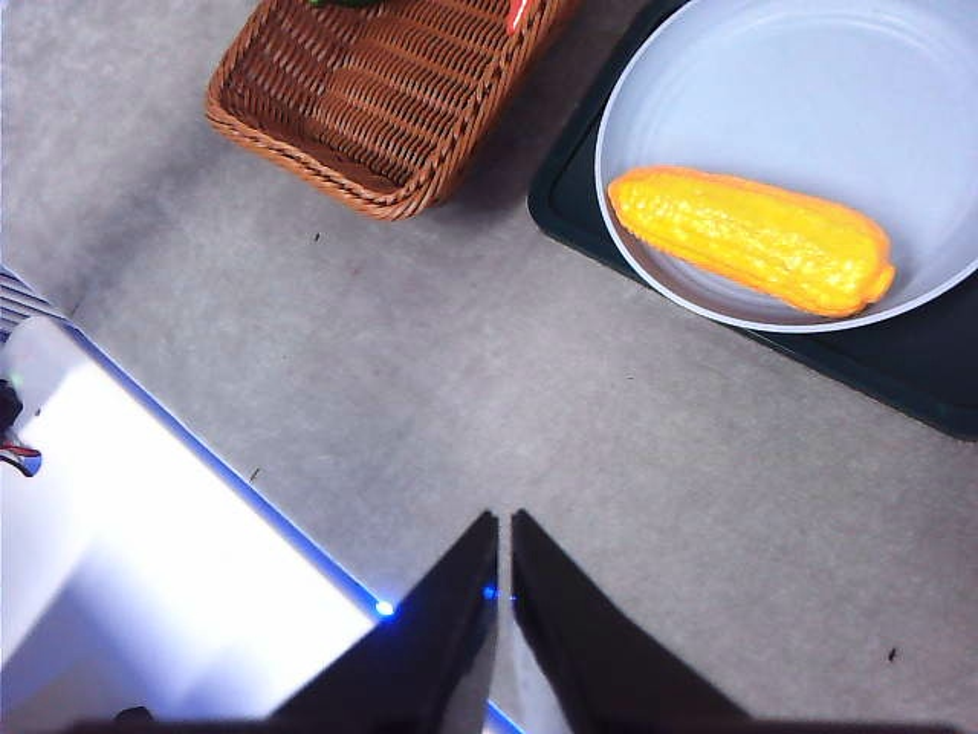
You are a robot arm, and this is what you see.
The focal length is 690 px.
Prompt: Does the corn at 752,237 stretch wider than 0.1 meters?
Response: nope

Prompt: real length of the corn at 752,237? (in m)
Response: 0.139 meters

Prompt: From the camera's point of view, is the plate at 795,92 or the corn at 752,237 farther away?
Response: the plate

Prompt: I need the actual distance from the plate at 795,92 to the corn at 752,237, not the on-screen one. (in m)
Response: 0.106 meters

